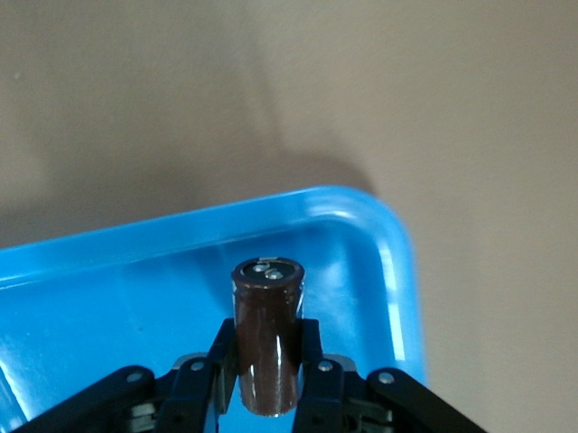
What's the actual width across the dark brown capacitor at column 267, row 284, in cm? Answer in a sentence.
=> A gripper closing on the dark brown capacitor at column 267, row 284 needs an opening of about 2.5 centimeters.
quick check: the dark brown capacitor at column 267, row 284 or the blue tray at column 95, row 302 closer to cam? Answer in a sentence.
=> Of the dark brown capacitor at column 267, row 284 and the blue tray at column 95, row 302, the one in front from the camera's view is the dark brown capacitor.
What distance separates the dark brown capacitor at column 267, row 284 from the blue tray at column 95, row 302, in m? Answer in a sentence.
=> As the crow flies, the dark brown capacitor at column 267, row 284 to the blue tray at column 95, row 302 is 0.107 meters.
